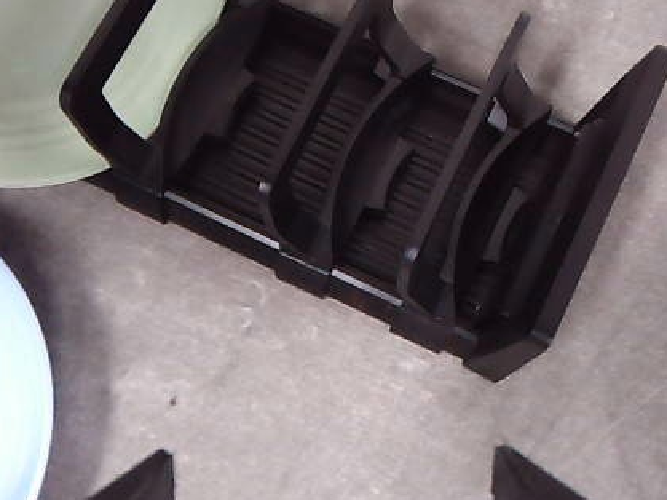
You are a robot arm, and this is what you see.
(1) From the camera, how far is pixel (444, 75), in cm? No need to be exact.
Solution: The depth is 33cm.
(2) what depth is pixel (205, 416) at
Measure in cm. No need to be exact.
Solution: Roughly 29cm.
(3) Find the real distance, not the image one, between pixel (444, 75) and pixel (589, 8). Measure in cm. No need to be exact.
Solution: roughly 9cm
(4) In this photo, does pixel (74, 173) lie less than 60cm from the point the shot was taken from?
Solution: Yes.
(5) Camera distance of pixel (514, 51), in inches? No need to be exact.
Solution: Pixel (514, 51) sits about 10in away.
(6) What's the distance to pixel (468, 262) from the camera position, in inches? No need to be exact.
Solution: 12in from the camera.
